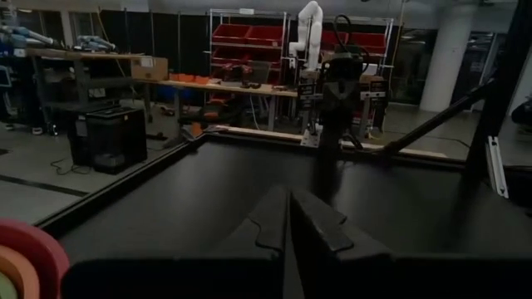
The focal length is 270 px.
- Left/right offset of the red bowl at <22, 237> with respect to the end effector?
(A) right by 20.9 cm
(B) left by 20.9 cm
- (B) left by 20.9 cm
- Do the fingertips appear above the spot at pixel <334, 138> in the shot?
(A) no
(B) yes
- (A) no
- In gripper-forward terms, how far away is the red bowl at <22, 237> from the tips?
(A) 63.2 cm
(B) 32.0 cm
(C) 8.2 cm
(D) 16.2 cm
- (C) 8.2 cm
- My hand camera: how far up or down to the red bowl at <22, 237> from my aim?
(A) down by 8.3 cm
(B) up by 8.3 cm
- (A) down by 8.3 cm
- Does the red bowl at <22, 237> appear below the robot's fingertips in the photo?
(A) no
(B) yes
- (B) yes
